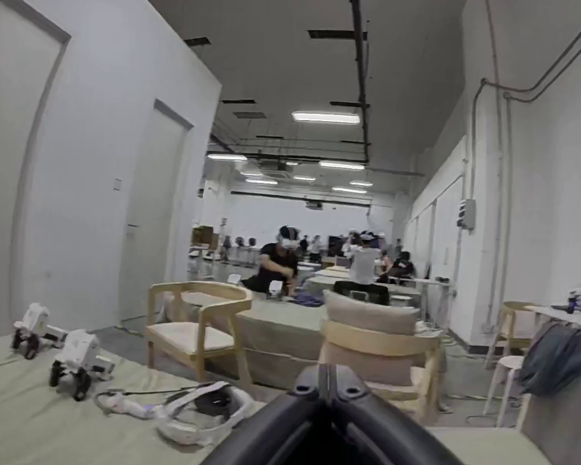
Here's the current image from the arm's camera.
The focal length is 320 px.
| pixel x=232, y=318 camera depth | 1.56 meters |
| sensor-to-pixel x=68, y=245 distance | 2.19 meters |
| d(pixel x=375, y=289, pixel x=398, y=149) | 4.66 meters |
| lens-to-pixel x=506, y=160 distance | 3.13 meters |
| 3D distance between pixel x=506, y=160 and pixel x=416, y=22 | 3.45 meters |
